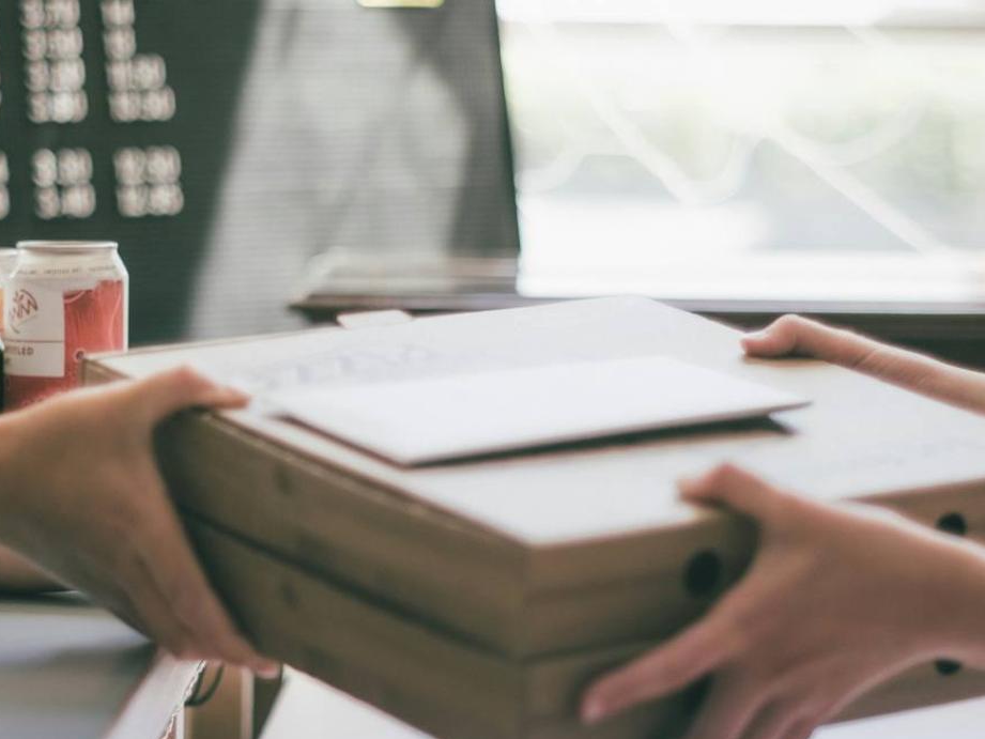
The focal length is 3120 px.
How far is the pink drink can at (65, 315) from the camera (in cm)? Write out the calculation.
Edge pixels: (31, 240), (31, 404)
Actual span: about 8.8 cm
Span in pixels = 404 - 240 = 164 px
Depth = focal length * actual span / span in pixels = 3120 * 8.8 / 164 = 167.4 cm
